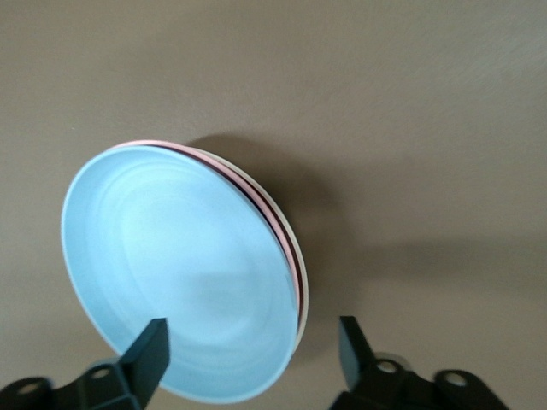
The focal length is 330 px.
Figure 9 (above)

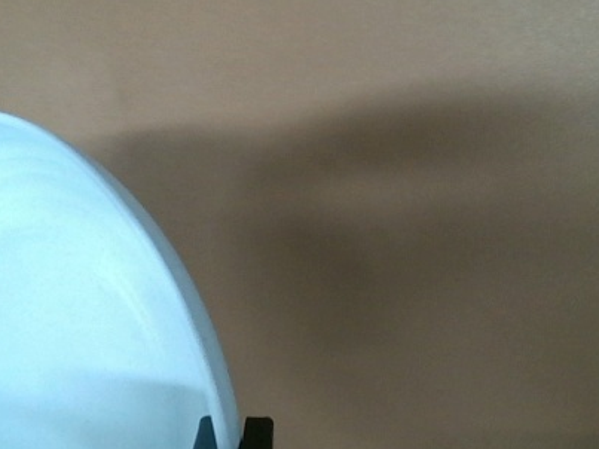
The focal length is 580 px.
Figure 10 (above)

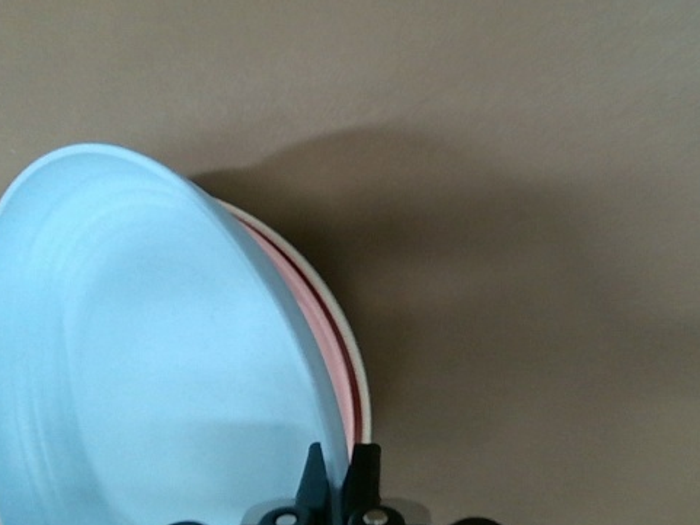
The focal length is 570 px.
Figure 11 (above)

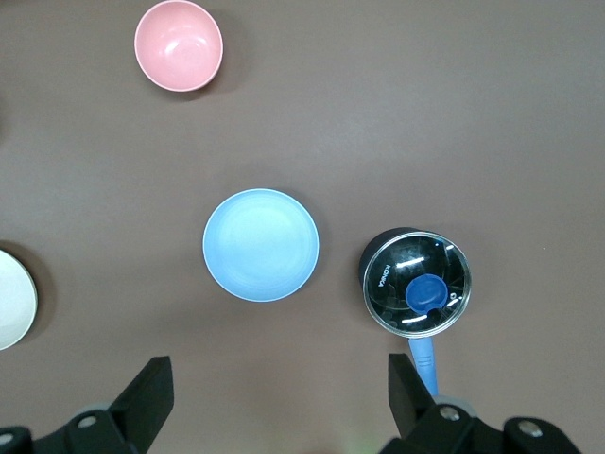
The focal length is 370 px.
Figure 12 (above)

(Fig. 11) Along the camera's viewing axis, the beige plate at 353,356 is 0.224 m out.
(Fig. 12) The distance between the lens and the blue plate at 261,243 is 0.651 m.
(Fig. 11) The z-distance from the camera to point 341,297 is 0.257 m.
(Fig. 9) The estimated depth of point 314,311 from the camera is 0.247 m.
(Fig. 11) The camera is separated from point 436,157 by 0.230 m.
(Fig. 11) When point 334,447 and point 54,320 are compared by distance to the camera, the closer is point 334,447.
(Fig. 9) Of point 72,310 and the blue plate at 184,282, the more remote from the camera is point 72,310.
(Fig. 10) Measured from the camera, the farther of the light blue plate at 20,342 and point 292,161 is point 292,161.
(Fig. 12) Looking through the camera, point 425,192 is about 0.641 m away.
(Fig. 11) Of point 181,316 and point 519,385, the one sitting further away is point 519,385.
